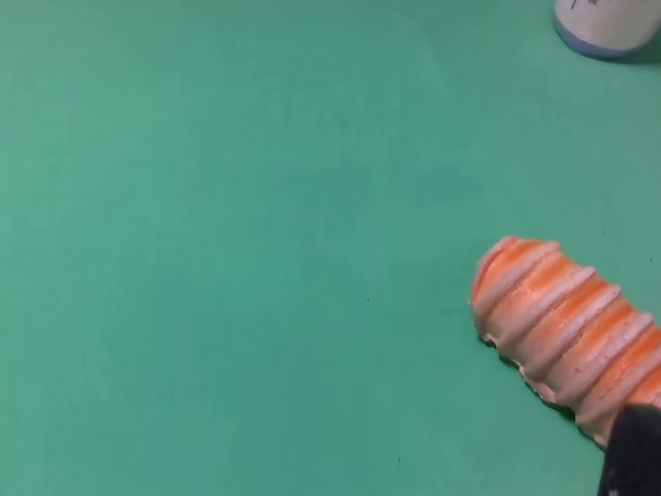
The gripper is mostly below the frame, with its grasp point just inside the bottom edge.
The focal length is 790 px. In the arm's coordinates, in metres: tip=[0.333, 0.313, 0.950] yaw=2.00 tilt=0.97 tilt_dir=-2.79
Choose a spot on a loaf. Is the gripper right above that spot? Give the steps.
Loaf: pixel (570, 335)
Going straight down, the gripper lands: below the picture
Offset right in the picture ≈ 0.162 m
Offset up in the picture ≈ 0.128 m
Picture right, in the arm's axes = (cos(yaw), sin(yaw)) = (cos(2.00), sin(2.00)) = (-0.416, 0.909)
Picture up, in the arm's axes = (-sin(yaw), cos(yaw)) = (-0.909, -0.416)
Move = offset right × picture right + offset up × picture up = 0.162 × (-0.416, 0.909) + 0.128 × (-0.909, -0.416) = (-0.184, 0.094) m
Goal = tip + move = (0.333, 0.313) + (-0.184, 0.094) = (0.149, 0.407) m
Length of the move = √((-0.184)² + 0.094²) = 0.207 m
Lined up (within 0.02 m)? 0.207 ≥ 0.02, so no
